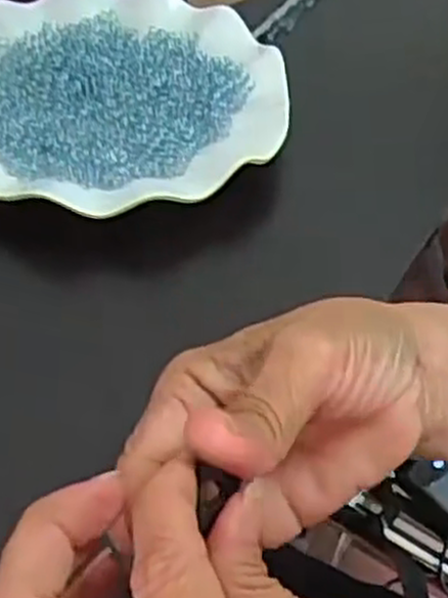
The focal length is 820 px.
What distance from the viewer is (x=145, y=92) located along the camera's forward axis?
1.402 feet

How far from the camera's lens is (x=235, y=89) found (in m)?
0.431

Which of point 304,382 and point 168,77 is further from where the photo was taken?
point 168,77

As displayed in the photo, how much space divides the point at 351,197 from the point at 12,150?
0.924ft

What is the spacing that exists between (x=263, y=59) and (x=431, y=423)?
241mm

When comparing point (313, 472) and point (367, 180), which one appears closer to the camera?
point (313, 472)

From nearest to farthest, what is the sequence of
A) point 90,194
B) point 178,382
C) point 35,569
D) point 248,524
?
point 35,569 → point 248,524 → point 178,382 → point 90,194

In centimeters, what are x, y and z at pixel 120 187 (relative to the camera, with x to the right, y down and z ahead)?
(-4.9, -5.2, 38.8)

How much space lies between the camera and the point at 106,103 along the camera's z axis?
0.426 metres

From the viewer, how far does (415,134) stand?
1.757ft

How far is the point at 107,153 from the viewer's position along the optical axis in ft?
1.314

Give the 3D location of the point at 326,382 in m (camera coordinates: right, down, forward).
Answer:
(0.030, 0.025, 0.240)

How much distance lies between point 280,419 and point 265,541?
6.2cm

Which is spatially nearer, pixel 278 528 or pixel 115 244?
pixel 278 528

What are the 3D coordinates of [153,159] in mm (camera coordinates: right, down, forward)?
(-34, -68, 401)

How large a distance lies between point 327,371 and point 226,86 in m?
0.233

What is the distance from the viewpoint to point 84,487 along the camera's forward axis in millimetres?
205

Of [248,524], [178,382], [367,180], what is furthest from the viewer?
[367,180]

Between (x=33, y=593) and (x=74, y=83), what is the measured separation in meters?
0.310

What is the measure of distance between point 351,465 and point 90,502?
0.333ft

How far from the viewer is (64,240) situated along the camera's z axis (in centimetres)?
39.0

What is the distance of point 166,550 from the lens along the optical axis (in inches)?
7.34

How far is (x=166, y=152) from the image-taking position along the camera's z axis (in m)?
0.403
